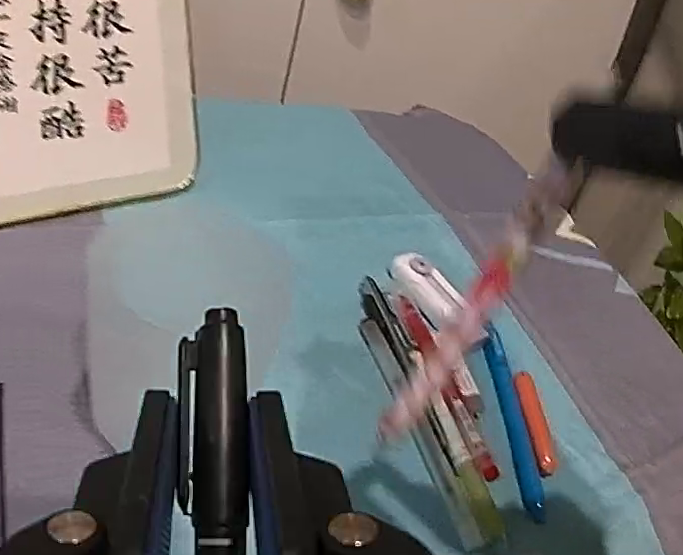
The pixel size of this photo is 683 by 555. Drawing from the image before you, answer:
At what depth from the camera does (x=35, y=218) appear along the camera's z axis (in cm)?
33.6

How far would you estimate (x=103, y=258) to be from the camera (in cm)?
20.2

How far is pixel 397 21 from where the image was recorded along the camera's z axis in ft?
2.40

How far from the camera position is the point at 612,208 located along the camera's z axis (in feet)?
3.35

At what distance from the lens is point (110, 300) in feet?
0.62

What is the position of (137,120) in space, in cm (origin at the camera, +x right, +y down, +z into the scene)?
(-12.8, -10.1, 36.5)

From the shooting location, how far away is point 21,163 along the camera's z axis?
1.059ft

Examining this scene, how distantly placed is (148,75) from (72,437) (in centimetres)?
23.5

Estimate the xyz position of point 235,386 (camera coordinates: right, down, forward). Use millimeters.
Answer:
(-20, 21, 117)

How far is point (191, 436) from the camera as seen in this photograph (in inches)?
4.43

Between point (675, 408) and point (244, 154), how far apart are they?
0.37 meters

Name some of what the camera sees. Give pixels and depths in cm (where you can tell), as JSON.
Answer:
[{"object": "black marker pen", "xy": [218, 503], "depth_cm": 10.4}, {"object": "framed calligraphy panel", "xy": [43, 34], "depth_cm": 31.1}, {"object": "translucent plastic cup", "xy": [180, 304]}]

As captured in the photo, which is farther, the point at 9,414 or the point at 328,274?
the point at 328,274

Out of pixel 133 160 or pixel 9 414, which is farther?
pixel 133 160

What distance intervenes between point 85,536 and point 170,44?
1.173ft

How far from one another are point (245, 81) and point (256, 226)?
0.39 m

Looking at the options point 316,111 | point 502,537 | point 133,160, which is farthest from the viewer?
point 316,111

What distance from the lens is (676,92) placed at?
34.16 inches
